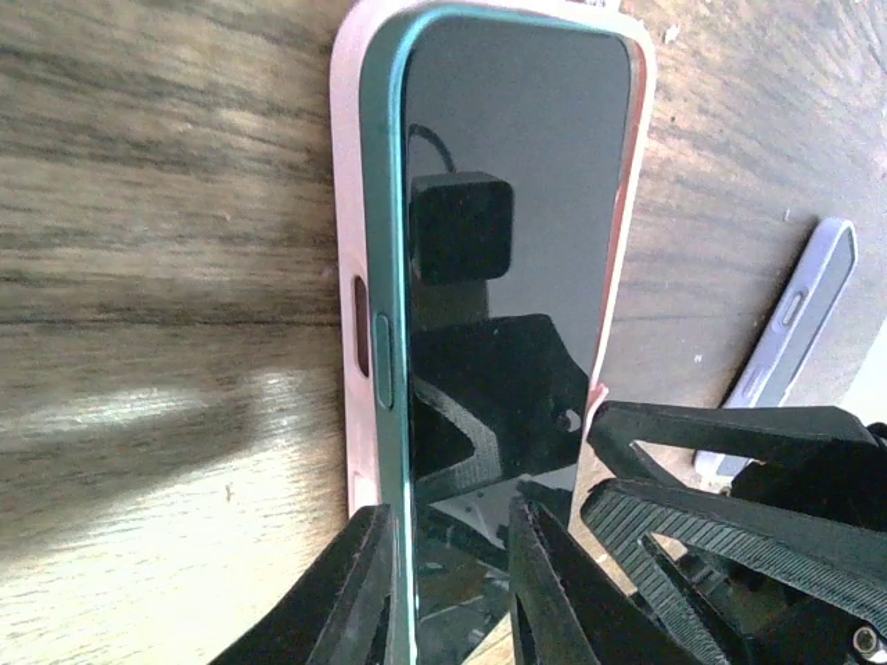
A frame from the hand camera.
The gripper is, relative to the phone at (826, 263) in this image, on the left.
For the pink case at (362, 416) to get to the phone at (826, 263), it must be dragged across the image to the right.
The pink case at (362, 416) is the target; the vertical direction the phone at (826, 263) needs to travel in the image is down.
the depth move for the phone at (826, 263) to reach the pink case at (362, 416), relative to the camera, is closer
